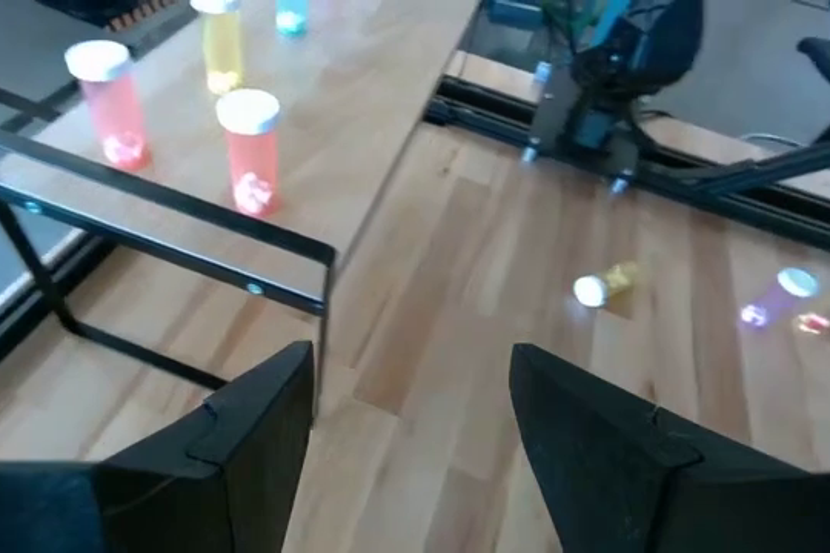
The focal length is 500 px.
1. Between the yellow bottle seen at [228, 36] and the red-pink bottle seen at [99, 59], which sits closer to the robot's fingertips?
The red-pink bottle
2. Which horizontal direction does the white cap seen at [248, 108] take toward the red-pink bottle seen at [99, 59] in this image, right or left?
Left
